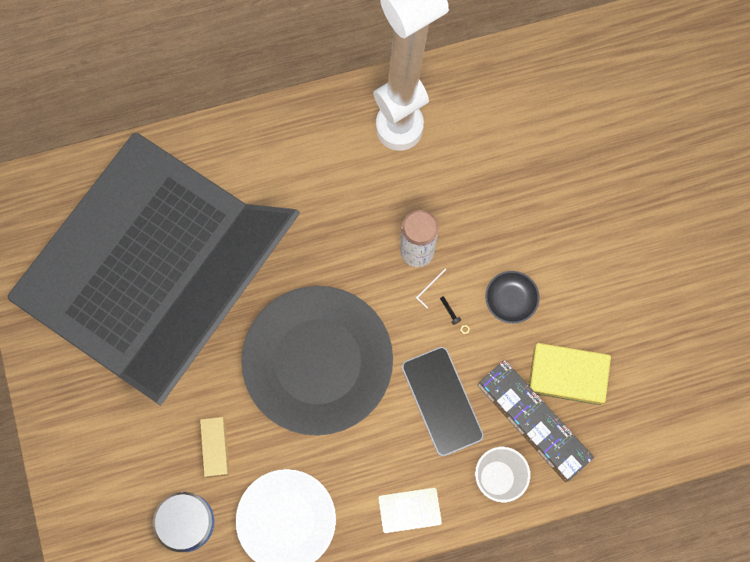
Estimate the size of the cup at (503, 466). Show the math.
Real size ≈ 7.9 cm
Edges: (503, 447), (503, 501)
Size in the image = 501 − 447 = 54 px
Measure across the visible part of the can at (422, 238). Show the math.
Real size ≈ 5.0 cm
Edges: (401, 236), (436, 240)
Size in the image = √((436 − 401)² + (240 − 236)²) = 35 px
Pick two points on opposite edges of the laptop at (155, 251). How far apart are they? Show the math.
Real size ≈ 32.6 cm
Edges: (83, 352), (208, 179)
Size in the image = √((208 − 83)² + (352 − 179)²) = 213 px
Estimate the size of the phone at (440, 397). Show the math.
Real size ≈ 15.2 cm
Edges: (422, 354), (462, 448)
Size in the image = √((462 − 422)² + (448 − 354)²) = 102 px
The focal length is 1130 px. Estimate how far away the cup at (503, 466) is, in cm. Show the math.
Distance = focal length × real size ÷ size in the image = 1130 × 7.9 ÷ 54 = 165.3 cm
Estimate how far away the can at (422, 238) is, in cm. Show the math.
Distance = focal length × real size ÷ size in the image = 1130 × 5.0 ÷ 35 = 161.4 cm
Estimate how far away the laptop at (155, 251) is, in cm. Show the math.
Distance = focal length × real size ÷ size in the image = 1130 × 32.6 ÷ 213 = 172.9 cm
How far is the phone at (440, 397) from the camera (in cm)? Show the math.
Distance = focal length × real size ÷ size in the image = 1130 × 15.2 ÷ 102 = 168.4 cm
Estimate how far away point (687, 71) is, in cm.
182.3
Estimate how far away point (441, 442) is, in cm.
167.4
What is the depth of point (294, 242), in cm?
175.7
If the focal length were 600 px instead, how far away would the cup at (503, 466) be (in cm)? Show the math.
Distance = focal length × real size ÷ size in the image = 600 × 7.9 ÷ 54 = 87.8 cm
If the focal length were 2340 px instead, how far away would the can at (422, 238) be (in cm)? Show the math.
Distance = focal length × real size ÷ size in the image = 2340 × 5.0 ÷ 35 = 334.3 cm
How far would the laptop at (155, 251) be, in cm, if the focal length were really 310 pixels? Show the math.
Distance = focal length × real size ÷ size in the image = 310 × 32.6 ÷ 213 = 47.4 cm
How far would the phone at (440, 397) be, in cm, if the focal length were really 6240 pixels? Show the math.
Distance = focal length × real size ÷ size in the image = 6240 × 15.2 ÷ 102 = 929.9 cm
